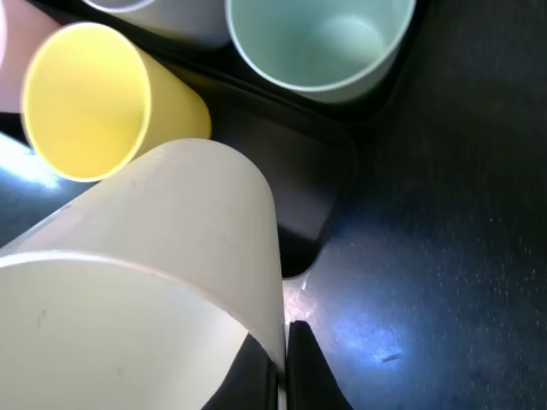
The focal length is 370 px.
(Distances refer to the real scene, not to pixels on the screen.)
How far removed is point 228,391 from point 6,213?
312 millimetres

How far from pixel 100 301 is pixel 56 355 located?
0.019 metres

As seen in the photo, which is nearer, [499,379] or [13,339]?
[13,339]

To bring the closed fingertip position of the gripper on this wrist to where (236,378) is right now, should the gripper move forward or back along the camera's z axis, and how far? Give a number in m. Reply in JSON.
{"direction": "back", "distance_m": 0.027}

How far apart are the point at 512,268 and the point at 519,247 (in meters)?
0.012

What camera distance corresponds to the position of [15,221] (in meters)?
0.298

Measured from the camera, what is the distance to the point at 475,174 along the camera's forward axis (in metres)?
0.201

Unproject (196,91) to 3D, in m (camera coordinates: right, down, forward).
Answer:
(-0.048, -0.071, 0.234)

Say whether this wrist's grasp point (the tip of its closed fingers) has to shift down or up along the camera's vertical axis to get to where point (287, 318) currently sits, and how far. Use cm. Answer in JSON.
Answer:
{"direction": "down", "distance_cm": 3.6}

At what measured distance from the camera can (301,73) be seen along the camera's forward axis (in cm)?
21.5

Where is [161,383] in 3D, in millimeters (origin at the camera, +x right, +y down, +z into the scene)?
(-33, 52, 109)

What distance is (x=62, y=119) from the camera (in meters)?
0.187

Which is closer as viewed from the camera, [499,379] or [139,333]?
[139,333]

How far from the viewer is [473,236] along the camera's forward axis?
204 mm

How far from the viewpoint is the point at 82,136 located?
191 mm

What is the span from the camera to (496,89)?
195 mm

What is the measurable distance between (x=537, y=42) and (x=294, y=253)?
6.80 inches

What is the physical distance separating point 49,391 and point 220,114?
180 millimetres

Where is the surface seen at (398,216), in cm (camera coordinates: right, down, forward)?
(7.2, 0.7, 21.4)

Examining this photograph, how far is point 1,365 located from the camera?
3.41 inches

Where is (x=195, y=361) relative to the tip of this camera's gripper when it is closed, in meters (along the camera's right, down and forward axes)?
(-0.026, 0.013, 0.017)

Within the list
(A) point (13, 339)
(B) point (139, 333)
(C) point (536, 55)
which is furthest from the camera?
(C) point (536, 55)

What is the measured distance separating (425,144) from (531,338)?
121 millimetres

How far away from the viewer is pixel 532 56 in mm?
190

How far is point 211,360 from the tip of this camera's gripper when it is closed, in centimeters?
3.0

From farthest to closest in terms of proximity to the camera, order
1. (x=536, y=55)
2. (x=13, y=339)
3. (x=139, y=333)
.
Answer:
1. (x=536, y=55)
2. (x=139, y=333)
3. (x=13, y=339)

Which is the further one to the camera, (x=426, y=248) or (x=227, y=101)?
(x=227, y=101)
